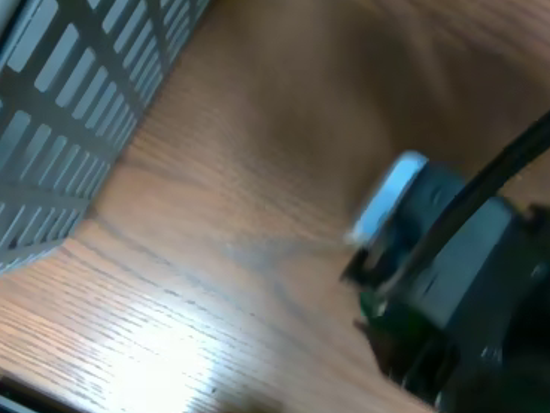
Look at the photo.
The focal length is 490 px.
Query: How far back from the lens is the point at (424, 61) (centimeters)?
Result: approximately 40.1cm
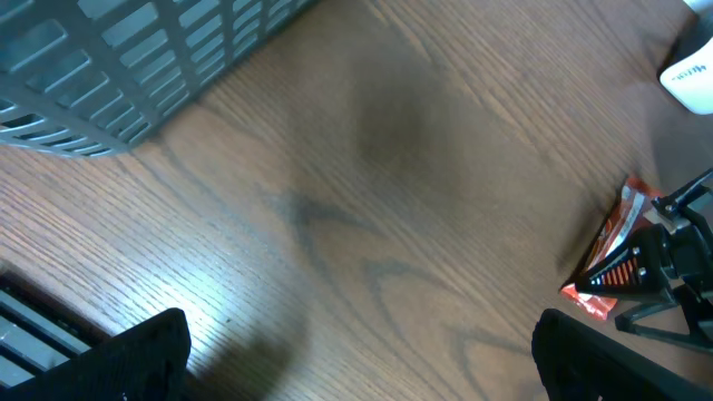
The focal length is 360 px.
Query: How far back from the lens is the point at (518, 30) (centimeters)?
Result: approximately 42.6cm
